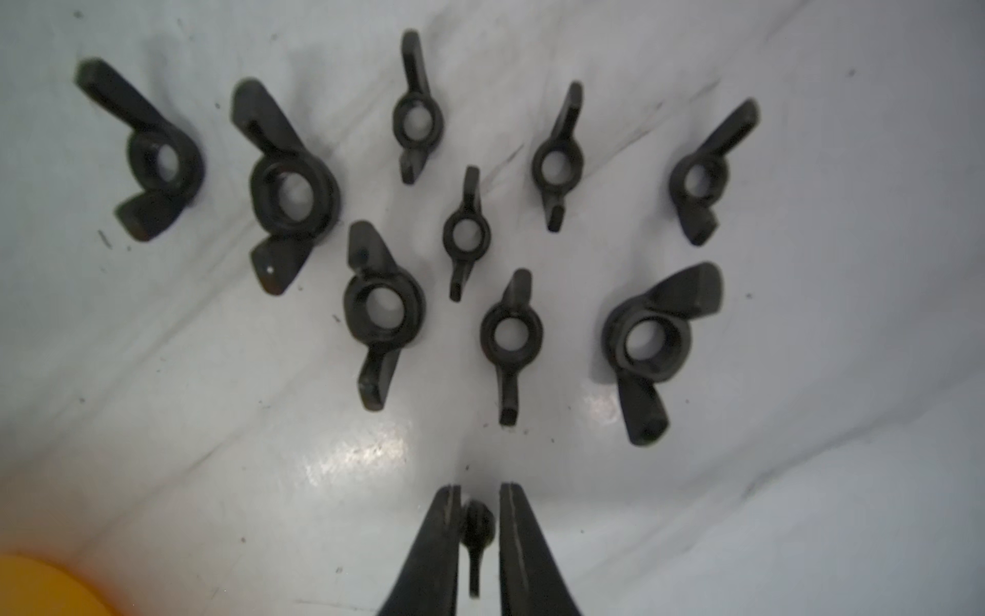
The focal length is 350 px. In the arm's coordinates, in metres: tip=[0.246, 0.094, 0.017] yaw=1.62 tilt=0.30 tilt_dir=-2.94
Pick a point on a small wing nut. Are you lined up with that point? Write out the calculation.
Small wing nut: at (476, 525)
Going straight down, the gripper lands at: (486, 489)
Error right in the picture ~ -0.003 m
Error up in the picture ~ -0.008 m
Picture right, in the arm's axes = (cos(yaw), sin(yaw)) = (cos(1.62), sin(1.62)) = (-0.049, 0.999)
Picture up, in the arm's axes = (-sin(yaw), cos(yaw)) = (-0.999, -0.049)
Move = error right * picture right + error up * picture up = -0.003 * (-0.049, 0.999) + (-0.008) * (-0.999, -0.049) = (0.008, -0.003) m
New position = tip + move = (0.246, 0.094) + (0.008, -0.003) = (0.254, 0.091) m
Distance to move = sqrt(0.008**2 + (-0.003)**2) = 0.009 m
Lined up (within 0.02 m)? 0.009 < 0.02, so yes
